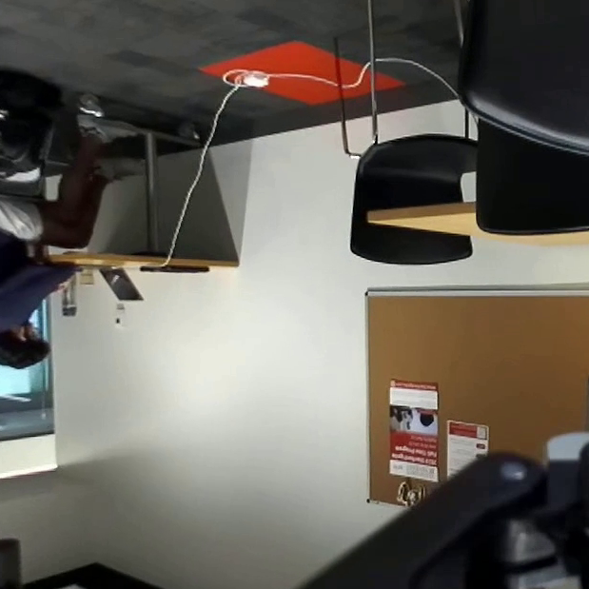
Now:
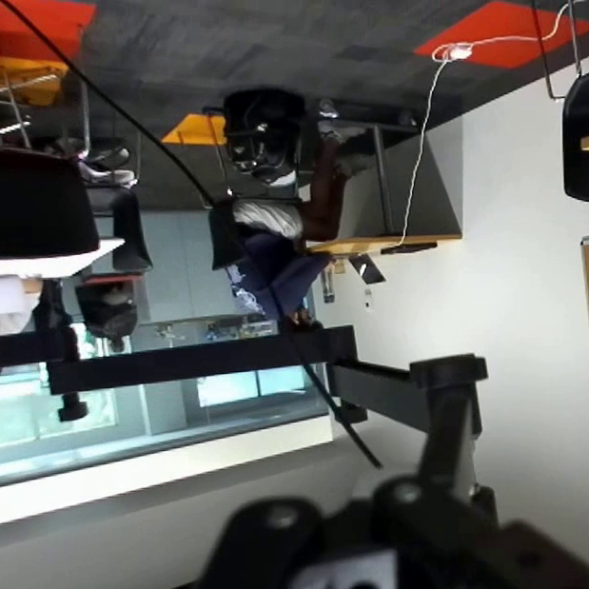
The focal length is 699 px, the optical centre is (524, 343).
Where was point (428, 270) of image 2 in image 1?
[195, 295]
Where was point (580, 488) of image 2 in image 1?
[340, 543]
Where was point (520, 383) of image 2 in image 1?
[286, 429]
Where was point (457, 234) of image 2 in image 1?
[233, 262]
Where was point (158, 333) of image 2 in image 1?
out of view
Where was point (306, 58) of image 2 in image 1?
[68, 51]
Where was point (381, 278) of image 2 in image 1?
[137, 296]
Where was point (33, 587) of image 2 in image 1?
out of view
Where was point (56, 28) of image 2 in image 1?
out of view
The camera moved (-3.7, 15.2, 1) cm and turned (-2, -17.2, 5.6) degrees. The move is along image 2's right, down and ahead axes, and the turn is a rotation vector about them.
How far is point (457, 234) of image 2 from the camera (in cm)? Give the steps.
Same point in image 1: (233, 262)
Lens distortion: small
With the camera's turn undone = (233, 262) rotated by (2, 17.2, -5.6) degrees = (450, 261)
Parallax in y = 261 - 234 = 27 px
Pixels from centre = 261 - 343 = -82 px
Depth = (focal length × move down - pixels from centre × move ahead) / parallax = (699 × 15.2 - (-82) × 1) / 27 = (10624.8 - (-82)) / 27 = 10706.8 / 27 = 396.5 cm
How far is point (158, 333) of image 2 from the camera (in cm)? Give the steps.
Same point in image 1: out of view, so can't triangulate
Estimated depth ≈ 540.8 cm
